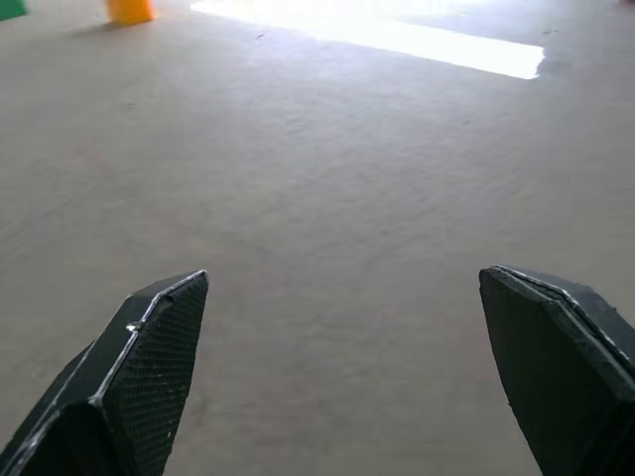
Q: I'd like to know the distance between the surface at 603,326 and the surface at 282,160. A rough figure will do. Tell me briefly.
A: Best guess: 16 cm.
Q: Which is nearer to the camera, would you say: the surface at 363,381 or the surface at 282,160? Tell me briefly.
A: the surface at 363,381
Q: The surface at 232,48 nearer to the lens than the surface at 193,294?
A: no
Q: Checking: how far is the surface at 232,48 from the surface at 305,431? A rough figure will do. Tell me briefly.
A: Estimated: 30 cm.
